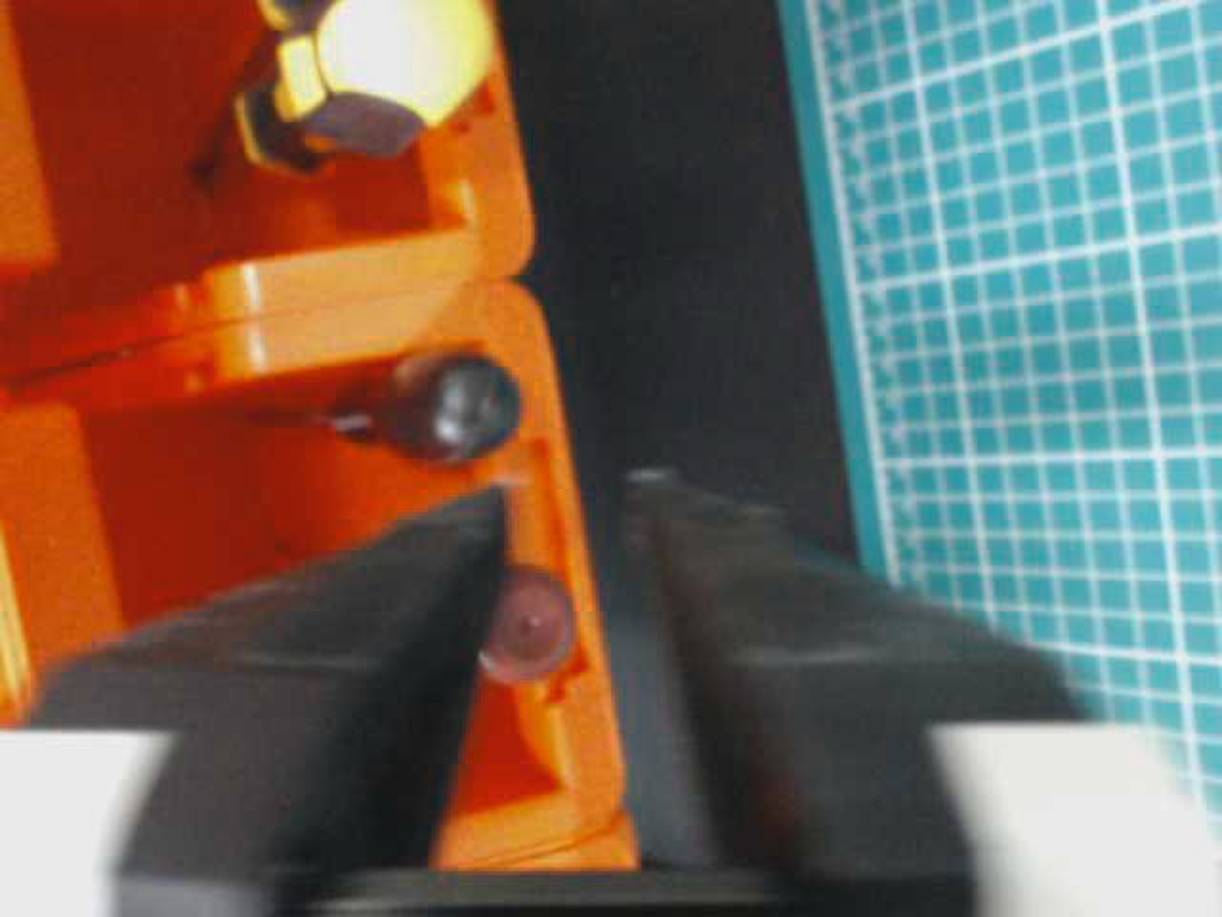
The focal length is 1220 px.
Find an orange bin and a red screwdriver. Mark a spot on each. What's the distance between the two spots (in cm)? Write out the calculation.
Orange bin: at (230, 306), depth: about 21.5 cm
Red screwdriver: at (526, 631), depth: about 19.7 cm
Gap in the image plane: about 7.7 cm
Depth gap = 21.5 - 19.7 = 1.8 cm
Total distance = sqrt(gap in the image plane^2 + depth gap^2) = sqrt(7.7^2 + 1.8^2) = 7.9 cm
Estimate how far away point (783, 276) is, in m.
0.36
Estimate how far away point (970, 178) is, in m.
0.31
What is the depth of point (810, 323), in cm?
35.8
